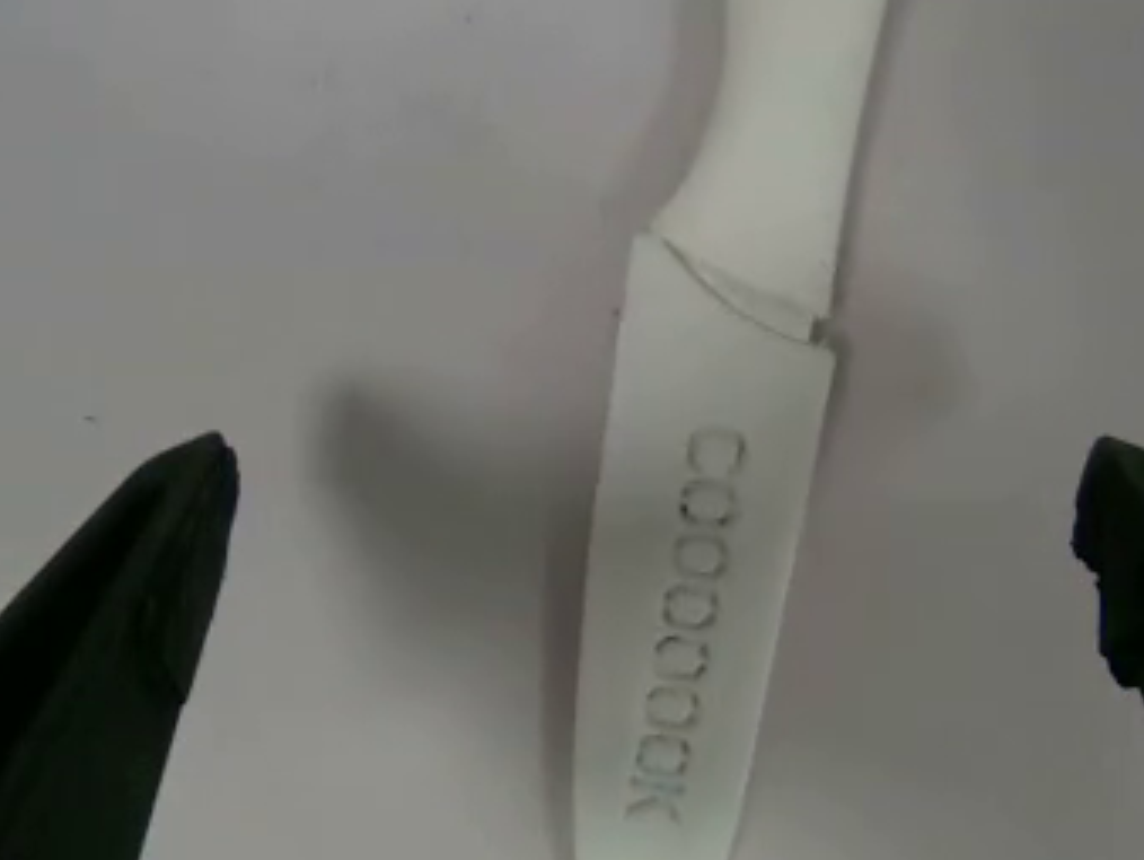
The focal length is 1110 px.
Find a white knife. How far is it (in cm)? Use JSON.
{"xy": [722, 360], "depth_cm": 12.2}
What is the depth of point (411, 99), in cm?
12.2
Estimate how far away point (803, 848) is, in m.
0.145
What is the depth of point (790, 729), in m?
0.140
